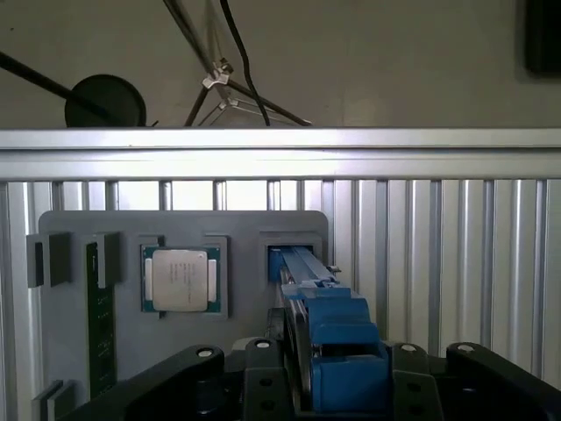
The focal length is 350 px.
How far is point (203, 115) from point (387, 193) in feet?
2.75

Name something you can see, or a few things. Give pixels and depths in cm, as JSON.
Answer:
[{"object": "disk", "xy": [337, 346], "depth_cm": 11.1}, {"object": "square silver chip", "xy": [181, 279], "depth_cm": 24.2}, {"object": "green memory stick", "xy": [98, 325], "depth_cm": 23.2}]

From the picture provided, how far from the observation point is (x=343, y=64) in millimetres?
1076

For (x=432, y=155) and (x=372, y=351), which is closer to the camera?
(x=372, y=351)

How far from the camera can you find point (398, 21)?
3.579ft

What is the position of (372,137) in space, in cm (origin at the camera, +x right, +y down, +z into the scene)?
(7.3, -6.1, 27.2)

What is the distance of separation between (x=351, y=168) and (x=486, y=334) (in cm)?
16.4

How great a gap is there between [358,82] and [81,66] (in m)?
0.86

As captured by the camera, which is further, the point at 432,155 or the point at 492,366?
the point at 432,155

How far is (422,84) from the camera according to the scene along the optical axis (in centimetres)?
107.4

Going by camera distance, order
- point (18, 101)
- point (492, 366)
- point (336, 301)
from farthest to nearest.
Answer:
1. point (18, 101)
2. point (336, 301)
3. point (492, 366)

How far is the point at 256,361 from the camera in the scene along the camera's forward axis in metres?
0.10

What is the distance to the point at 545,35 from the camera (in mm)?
1034

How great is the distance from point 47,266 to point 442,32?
1251mm

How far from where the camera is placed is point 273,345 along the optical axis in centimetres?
11.6

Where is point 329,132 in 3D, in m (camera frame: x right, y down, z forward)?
(0.038, -0.064, 0.271)

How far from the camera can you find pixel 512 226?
270mm

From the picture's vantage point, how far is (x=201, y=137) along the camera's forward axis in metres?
0.27
